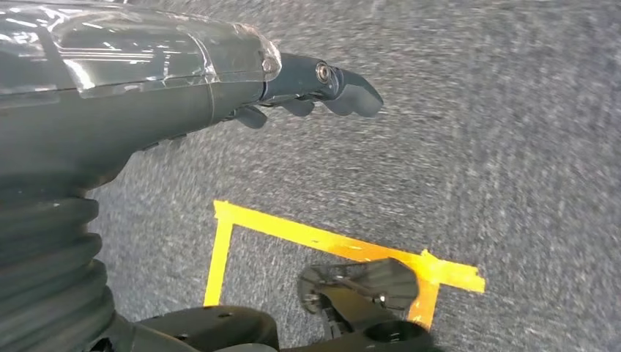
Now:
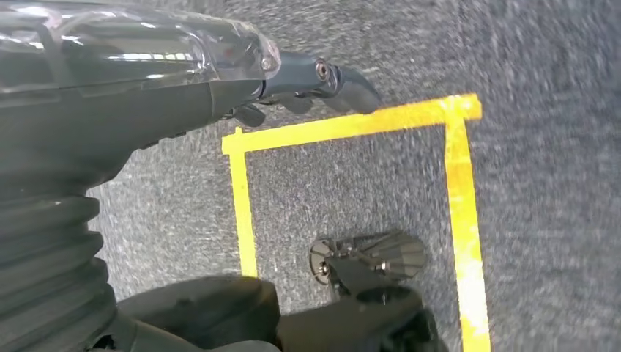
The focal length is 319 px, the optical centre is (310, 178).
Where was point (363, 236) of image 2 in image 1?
[353, 264]
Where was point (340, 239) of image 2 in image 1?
[329, 266]
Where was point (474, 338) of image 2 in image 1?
out of view
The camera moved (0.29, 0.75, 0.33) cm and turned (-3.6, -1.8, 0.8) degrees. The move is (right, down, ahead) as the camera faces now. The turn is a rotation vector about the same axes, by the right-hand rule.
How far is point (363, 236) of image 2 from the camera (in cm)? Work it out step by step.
Same point in image 1: (353, 264)
Lens distortion: small
With the camera's turn undone = (353, 264) rotated by (3.6, 1.8, -0.8) degrees = (364, 243)
Disparity in y = 243 - 236 = 7 px, too small to triangulate
Depth: about 68.4 cm
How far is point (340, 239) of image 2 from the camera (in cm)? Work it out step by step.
Same point in image 1: (329, 266)
Lens distortion: small
With the camera's turn undone = (329, 266) rotated by (3.6, 1.8, -0.8) degrees = (340, 245)
Disparity in y = 245 - 239 = 6 px, too small to triangulate
Depth: about 70.4 cm
